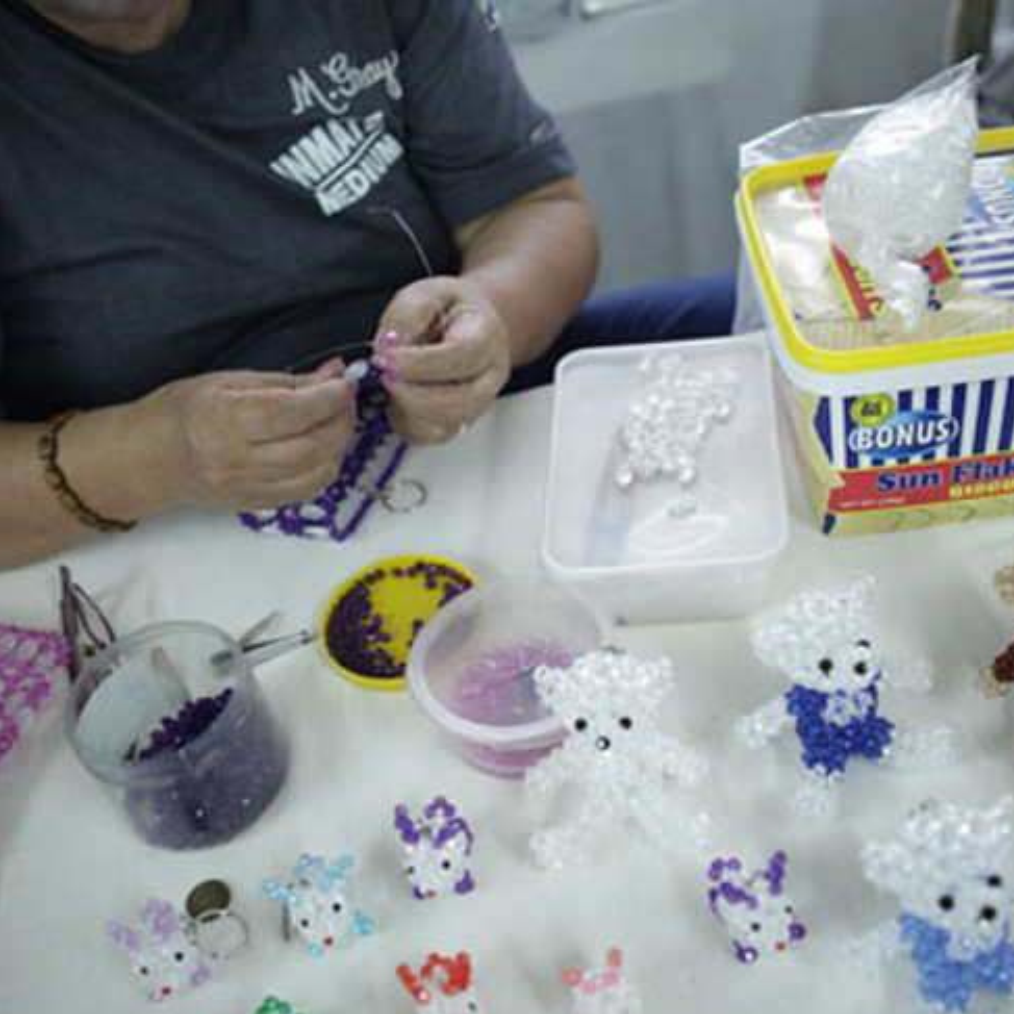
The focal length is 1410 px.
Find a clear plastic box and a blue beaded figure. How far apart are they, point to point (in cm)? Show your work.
Clear plastic box: at (650, 513), depth ≈ 77.8 cm
Blue beaded figure: at (835, 692), depth ≈ 66.5 cm
Offset across the image ≈ 11.7 cm
Depth offset = 77.8 − 66.5 = 11.3 cm
Straight-line distance = √(offset across the image² + depth offset²) = √(11.7² + 11.3²) = 16.3 cm
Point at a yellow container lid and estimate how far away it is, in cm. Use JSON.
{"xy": [985, 265], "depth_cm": 74.5}
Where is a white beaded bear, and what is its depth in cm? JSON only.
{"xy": [613, 756], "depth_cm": 65.1}
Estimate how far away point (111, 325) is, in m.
0.888
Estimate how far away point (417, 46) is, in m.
0.908
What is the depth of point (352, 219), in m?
0.930
